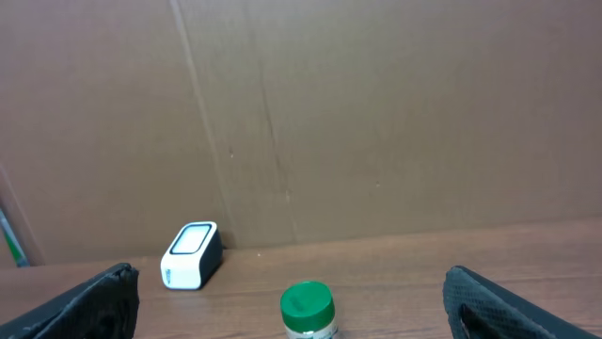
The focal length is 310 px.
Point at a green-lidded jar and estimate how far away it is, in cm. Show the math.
Pixel: (306, 300)
Opposite edges: (281, 310), (334, 310)
Span in pixels = 334 - 281 = 53 px
Real span ≈ 6.2 cm
Depth = focal length × real span / span in pixels = 310 × 6.2 / 53 = 36.3 cm
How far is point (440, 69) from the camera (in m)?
0.530
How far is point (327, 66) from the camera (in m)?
0.565
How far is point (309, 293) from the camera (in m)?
0.382
